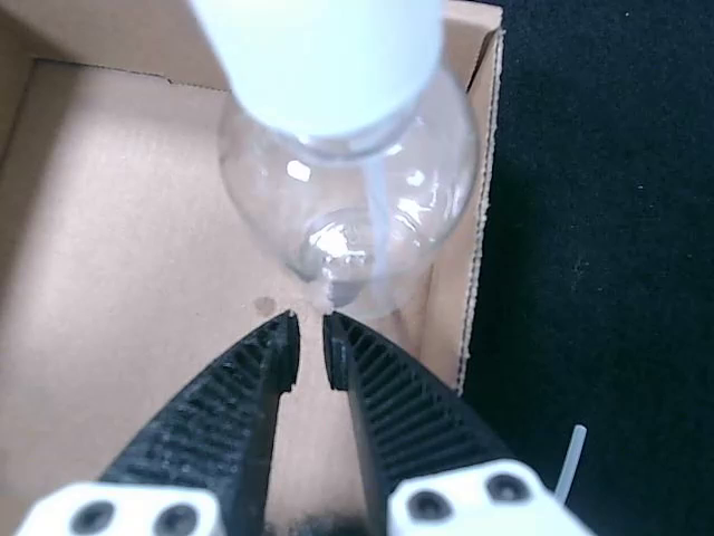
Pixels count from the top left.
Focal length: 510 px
<question>Distance of the surface at (x=338, y=404) relative to the surface at (x=624, y=273)?</question>
<answer>About 9.6 cm</answer>
<question>Distance of the surface at (x=327, y=468) relative to the surface at (x=528, y=481)?</question>
<answer>About 8.2 cm</answer>
<question>Distance of the surface at (x=125, y=225) relative to the surface at (x=694, y=153)?</question>
<answer>About 18.6 cm</answer>
<question>Would the surface at (x=125, y=225) be farther from the viewpoint than the surface at (x=528, y=481)? True or false?</question>
<answer>True</answer>
<question>What's the z-distance of the surface at (x=624, y=273) from the camera?</question>
<answer>About 15.6 cm</answer>
<question>Say the depth of the surface at (x=694, y=153).</question>
<answer>About 16.2 cm</answer>
<question>Depth reading at the surface at (x=338, y=404)?</question>
<answer>About 15.2 cm</answer>
